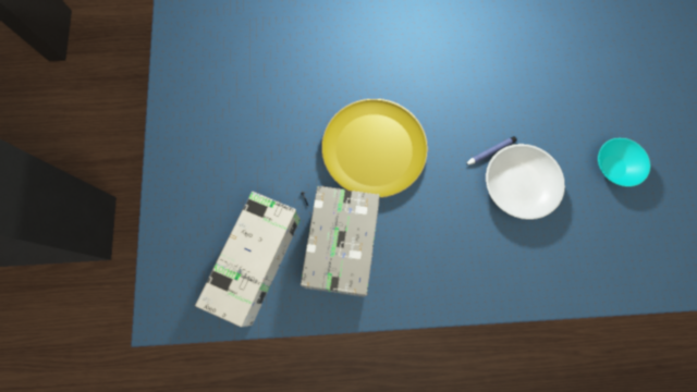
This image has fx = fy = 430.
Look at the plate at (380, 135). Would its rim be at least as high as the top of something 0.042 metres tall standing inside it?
no

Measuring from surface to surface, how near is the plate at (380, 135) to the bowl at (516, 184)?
roughly 0.130 metres

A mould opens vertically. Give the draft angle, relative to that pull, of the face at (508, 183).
roughly 90°

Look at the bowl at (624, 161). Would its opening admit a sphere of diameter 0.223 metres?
no

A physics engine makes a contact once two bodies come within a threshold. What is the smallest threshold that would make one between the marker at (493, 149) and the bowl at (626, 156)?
roughly 0.170 metres

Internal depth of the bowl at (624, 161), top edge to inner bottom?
roughly 0.035 metres

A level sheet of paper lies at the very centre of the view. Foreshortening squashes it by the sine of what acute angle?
roughly 75°

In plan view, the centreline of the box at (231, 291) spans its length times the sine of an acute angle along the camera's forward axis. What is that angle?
roughly 67°

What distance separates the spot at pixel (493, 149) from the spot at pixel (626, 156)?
roughly 0.296 metres

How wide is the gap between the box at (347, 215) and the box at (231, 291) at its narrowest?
roughly 0.034 metres

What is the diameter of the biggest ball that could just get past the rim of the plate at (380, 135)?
roughly 0.227 metres

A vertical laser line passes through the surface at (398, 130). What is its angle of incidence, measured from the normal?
roughly 2°

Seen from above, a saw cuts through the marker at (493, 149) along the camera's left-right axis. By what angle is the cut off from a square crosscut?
roughly 61°

